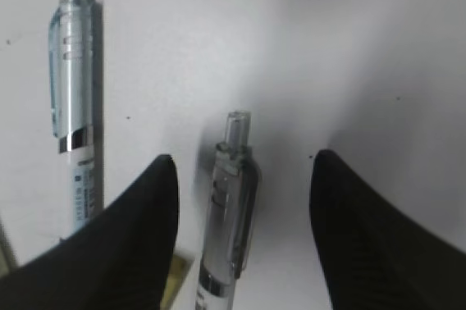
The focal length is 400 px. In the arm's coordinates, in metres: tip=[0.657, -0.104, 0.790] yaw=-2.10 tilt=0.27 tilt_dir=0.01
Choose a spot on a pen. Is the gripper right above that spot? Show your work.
Pen: at (228, 207)
Going straight down, the gripper lands at: (246, 180)
Gap right in the picture: about -0.005 m
Gap up in the picture: about -0.009 m
Picture right, in the arm's axes = (cos(yaw), sin(yaw)) = (cos(-2.10), sin(-2.10)) = (-0.505, -0.863)
Picture up, in the arm's axes = (-sin(yaw), cos(yaw)) = (0.863, -0.505)
Move = gap right * picture right + gap up * picture up = -0.005 * (-0.505, -0.863) + (-0.009) * (0.863, -0.505) = (-0.005, 0.009) m
New position = tip + move = (0.657, -0.104) + (-0.005, 0.009) = (0.652, -0.095) m
Length of the move = sqrt((-0.005)^2 + 0.009^2) = 0.010 m
Lined up (within 0.02 m)? 0.010 < 0.02, so yes
